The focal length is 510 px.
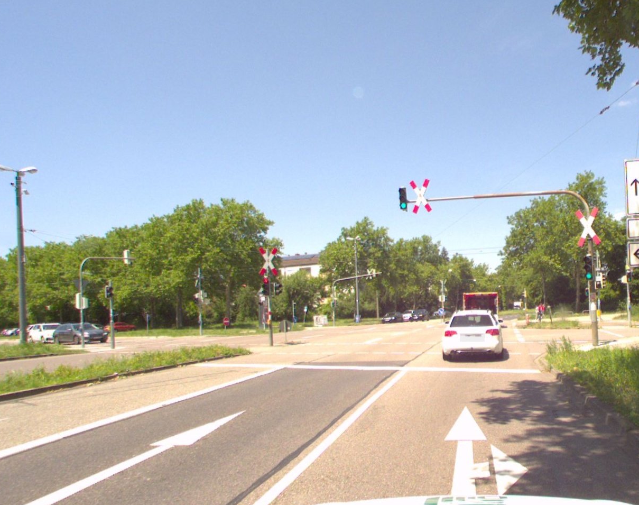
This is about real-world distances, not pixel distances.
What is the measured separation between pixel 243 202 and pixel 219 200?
17.7 feet

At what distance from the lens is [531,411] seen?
664 centimetres

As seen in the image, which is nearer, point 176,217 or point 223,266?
point 223,266

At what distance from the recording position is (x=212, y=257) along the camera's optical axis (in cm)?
6444

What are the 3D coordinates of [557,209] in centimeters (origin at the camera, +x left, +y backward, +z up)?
(-2514, -5086, 486)

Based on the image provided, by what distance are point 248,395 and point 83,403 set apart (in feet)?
8.93

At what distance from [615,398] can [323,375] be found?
7.14 meters

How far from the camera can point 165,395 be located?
10.6 meters

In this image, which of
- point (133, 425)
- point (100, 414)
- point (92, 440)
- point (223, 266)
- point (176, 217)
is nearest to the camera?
point (92, 440)

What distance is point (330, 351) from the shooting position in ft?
63.6

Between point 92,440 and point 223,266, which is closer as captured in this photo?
point 92,440

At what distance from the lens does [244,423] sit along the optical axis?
288 inches

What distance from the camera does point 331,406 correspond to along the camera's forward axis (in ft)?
26.5

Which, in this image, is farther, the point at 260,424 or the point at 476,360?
the point at 476,360

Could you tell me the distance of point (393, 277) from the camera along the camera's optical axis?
2885 inches

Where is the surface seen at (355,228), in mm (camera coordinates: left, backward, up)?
(-5435, -71654, 3191)

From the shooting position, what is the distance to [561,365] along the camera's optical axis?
10.2 meters

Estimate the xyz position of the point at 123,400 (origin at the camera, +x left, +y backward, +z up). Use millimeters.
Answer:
(3359, -10331, -2669)

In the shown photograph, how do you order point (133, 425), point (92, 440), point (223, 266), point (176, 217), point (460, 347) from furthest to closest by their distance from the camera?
point (176, 217), point (223, 266), point (460, 347), point (133, 425), point (92, 440)

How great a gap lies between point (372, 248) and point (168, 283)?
25.4 meters

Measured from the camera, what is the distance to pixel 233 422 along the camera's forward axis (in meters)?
7.51

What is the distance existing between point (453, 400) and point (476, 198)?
39.1 feet

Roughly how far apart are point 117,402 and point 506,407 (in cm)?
686
